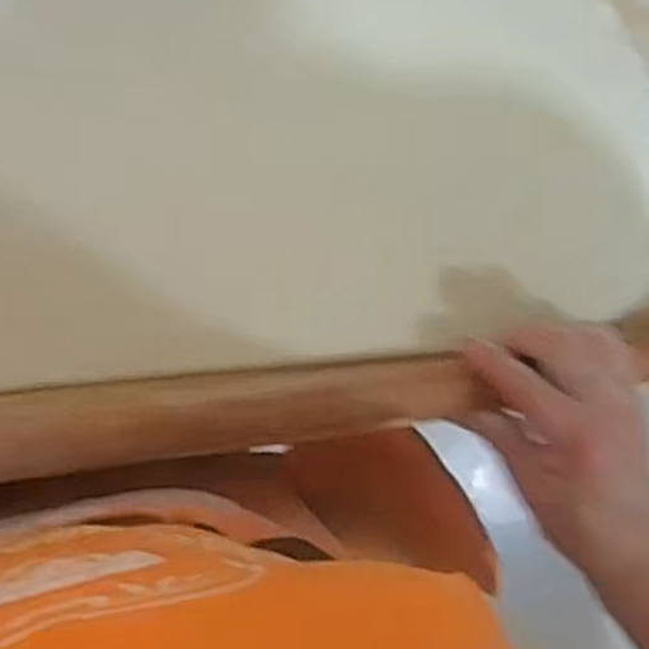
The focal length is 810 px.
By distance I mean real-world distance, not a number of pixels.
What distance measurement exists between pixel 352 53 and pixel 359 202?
93mm

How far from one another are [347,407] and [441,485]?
240 mm

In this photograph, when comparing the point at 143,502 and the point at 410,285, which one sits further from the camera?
the point at 410,285

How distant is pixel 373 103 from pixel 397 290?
0.389 ft

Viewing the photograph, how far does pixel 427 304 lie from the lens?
0.51m

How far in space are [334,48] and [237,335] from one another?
0.19 metres

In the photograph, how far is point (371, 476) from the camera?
65.6 centimetres

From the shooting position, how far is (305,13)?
47.7 centimetres

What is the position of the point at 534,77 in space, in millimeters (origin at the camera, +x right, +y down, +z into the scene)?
(132, -155, 488)

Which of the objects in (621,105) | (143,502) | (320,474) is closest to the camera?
(143,502)

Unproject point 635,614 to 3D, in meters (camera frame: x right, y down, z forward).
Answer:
(0.156, 0.142, 0.429)

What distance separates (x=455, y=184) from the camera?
50.2cm

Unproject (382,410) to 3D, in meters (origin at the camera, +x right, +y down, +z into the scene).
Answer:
(0.032, 0.045, 0.449)

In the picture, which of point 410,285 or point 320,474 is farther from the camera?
point 320,474

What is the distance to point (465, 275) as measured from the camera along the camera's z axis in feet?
1.59

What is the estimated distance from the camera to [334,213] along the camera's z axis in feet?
1.66

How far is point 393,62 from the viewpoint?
48.6 cm

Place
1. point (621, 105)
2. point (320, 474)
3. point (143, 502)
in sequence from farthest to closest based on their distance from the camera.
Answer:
point (320, 474) → point (621, 105) → point (143, 502)

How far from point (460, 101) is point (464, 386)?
0.580ft

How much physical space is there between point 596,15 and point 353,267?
0.22 m

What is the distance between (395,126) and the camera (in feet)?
1.63

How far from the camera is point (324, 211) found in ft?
1.66

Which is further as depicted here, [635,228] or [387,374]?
[635,228]
